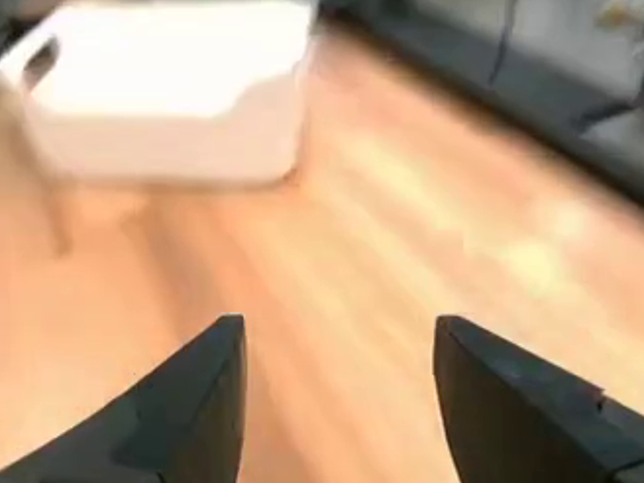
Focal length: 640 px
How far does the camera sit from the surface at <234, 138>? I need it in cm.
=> About 39.0 cm.
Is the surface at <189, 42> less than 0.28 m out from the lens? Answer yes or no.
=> no
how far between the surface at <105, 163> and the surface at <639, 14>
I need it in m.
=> approx 2.926 m
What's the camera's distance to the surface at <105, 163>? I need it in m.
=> Close to 0.419 m.
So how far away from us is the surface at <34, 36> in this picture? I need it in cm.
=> The surface at <34, 36> sits about 43.2 cm away.
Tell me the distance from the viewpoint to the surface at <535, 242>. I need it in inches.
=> 14.6 in.
